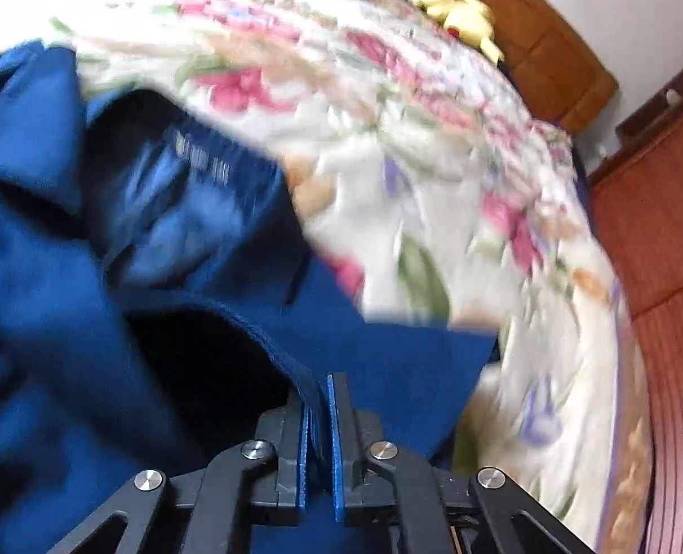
Can you tell how far the spot at x=357, y=77 is from the camera in inches? Roughly is fine. Return JSON. -> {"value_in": 17}
Determine the distance from the spot at x=357, y=77 to the spot at x=239, y=275. Report lengths in inches. Roughly is fine. Return JSON. -> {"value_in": 16}
What's the camera's distance to the spot at x=239, y=275 in inches? Roughly is fine. Return JSON. -> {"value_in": 7}
the depth at the spot at x=559, y=134 in inches? Roughly is fine. Return JSON. -> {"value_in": 43}
What's the distance from my viewpoint to the spot at x=378, y=387 in inches? Roughly is fine. Return JSON. -> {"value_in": 6}
need distance the spot at x=572, y=139 to the spot at x=484, y=459
Report lengths in inches. Roughly is fine. Return JSON. -> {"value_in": 63}
Where along the depth axis is the spot at x=572, y=139, counting from the camera in inches? Roughly is fine. Return JSON. -> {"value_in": 49}
Measure the straight-line distance from the spot at x=150, y=452 to the spot at x=378, y=387. Report lengths in inches. Roughly is fine. Return JSON. -> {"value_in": 4}
